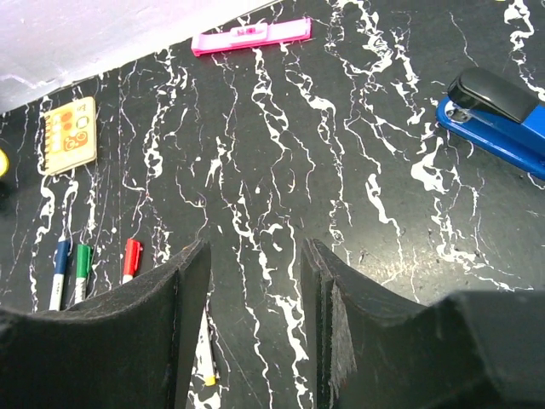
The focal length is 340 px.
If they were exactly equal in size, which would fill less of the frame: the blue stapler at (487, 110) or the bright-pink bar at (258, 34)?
The bright-pink bar.
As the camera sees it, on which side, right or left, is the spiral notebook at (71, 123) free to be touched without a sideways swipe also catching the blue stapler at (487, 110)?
Left.
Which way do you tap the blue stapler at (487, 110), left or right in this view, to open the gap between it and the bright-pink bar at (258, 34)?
Right.
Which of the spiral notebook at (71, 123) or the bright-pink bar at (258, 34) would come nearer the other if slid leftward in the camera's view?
The bright-pink bar.
